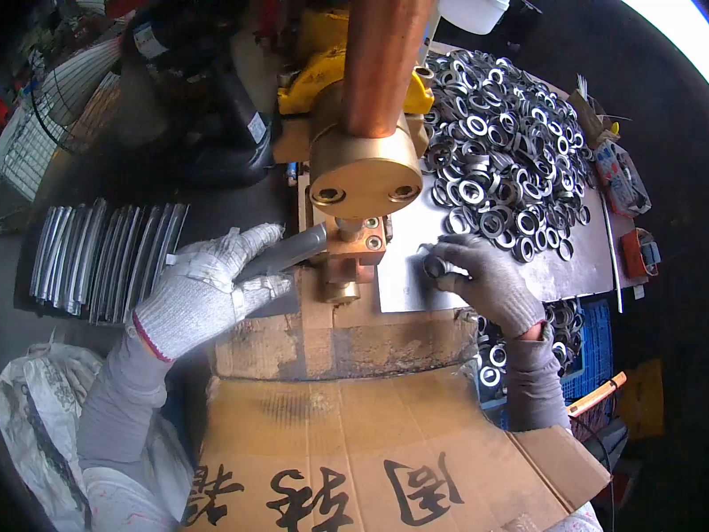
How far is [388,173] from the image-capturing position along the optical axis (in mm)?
112

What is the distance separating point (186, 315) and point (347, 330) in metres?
0.26

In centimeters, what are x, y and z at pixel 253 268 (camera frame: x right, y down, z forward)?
(-10.7, 0.3, 27.5)

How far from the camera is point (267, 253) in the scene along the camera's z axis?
28.8 cm

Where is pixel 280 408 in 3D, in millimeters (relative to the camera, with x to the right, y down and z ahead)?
(-104, 197, 332)

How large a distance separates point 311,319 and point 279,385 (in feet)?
0.39

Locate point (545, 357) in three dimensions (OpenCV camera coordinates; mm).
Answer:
(257, 126, 286)

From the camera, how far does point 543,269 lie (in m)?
0.50

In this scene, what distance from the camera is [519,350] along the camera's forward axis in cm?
30.2

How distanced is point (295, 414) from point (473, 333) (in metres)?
0.32

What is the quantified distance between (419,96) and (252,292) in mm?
218

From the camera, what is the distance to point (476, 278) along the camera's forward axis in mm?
335

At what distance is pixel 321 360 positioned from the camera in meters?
0.41

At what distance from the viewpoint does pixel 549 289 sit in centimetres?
48.9

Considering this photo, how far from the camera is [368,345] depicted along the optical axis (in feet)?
1.38

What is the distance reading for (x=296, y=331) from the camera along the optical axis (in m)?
0.41
